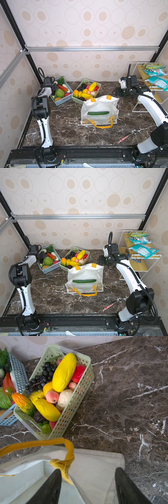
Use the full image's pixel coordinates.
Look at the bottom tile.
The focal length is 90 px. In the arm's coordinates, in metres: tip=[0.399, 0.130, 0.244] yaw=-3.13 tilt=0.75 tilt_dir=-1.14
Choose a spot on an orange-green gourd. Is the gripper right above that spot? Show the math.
Orange-green gourd: pixel (23, 404)
Going straight down, the gripper lands at: (112, 450)
Gap right in the picture ≈ -0.297 m
Gap up in the picture ≈ 0.152 m
Picture right, in the arm's axes = (cos(yaw), sin(yaw)) = (cos(-3.13), sin(-3.13)) = (-1.000, -0.012)
Picture up, in the arm's axes = (-sin(yaw), cos(yaw)) = (0.012, -1.000)
Move = gap right · picture right + gap up · picture up = -0.297 · (-1.000, -0.012) + 0.152 · (0.012, -1.000) = (0.299, -0.148) m
Goal = tip + move = (0.399, 0.130) + (0.299, -0.148) = (0.698, -0.018) m
Length of the move = √(0.299² + (-0.148)²) = 0.334 m
Lined up (within 0.02 m)? 0.334 ≥ 0.02, so no
